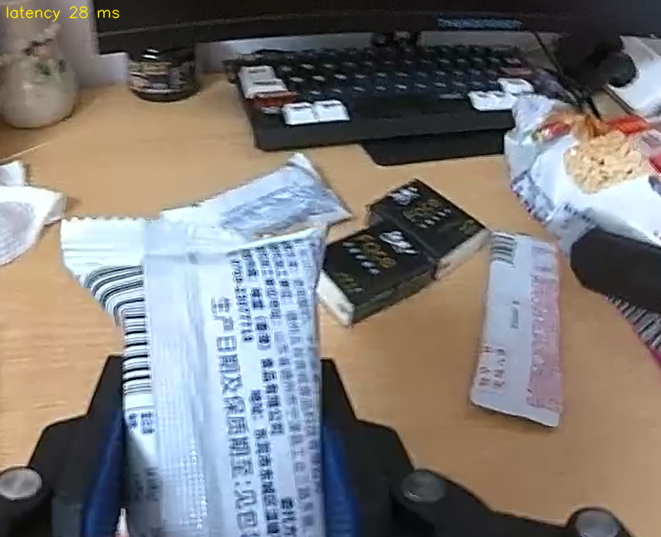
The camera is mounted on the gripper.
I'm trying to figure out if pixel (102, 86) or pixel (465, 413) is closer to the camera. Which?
pixel (465, 413)
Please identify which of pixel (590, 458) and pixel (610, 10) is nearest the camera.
pixel (590, 458)
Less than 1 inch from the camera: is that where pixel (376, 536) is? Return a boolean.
false
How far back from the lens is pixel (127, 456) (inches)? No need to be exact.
4
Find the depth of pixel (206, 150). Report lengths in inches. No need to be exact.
17
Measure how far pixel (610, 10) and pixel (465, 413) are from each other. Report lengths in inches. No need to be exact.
14
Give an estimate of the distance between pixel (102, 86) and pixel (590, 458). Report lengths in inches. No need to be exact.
19
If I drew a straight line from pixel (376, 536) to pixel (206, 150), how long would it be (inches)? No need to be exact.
15
